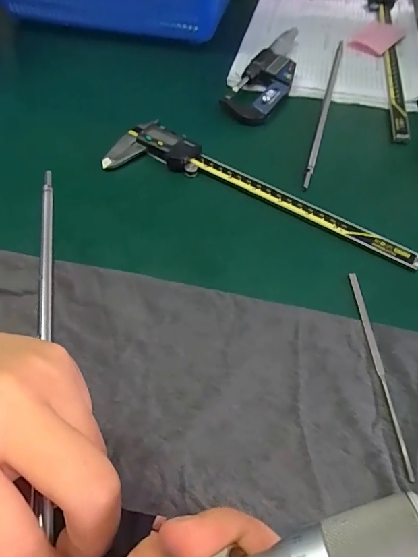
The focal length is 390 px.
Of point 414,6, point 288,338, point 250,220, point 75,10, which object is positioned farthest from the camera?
point 414,6

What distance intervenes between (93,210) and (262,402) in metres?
0.222

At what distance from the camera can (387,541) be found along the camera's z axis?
0.312ft

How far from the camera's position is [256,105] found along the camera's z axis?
0.397 metres

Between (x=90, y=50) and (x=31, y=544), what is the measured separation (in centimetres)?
54.2

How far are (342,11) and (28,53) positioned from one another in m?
0.429

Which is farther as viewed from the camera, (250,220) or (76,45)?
(76,45)

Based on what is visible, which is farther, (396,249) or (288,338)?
(396,249)

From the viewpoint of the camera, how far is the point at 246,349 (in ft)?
0.826

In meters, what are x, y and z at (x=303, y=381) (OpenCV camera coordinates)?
(0.060, 0.065, 0.244)

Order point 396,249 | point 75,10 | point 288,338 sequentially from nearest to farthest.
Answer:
point 288,338 < point 396,249 < point 75,10

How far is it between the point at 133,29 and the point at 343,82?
273mm

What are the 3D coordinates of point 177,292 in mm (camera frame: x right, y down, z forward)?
(-22, 10, 275)

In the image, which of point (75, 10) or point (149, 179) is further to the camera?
point (75, 10)

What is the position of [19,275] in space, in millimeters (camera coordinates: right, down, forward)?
(-139, -2, 286)

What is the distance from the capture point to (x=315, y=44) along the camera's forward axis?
0.485 meters

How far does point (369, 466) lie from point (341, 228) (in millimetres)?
177

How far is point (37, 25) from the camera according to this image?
48.9 centimetres

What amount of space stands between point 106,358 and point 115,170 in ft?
0.623

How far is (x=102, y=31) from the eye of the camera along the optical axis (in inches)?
19.69

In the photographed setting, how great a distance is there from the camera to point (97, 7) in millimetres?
472

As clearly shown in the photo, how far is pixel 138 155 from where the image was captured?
369 mm

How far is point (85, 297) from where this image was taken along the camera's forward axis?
0.899 ft
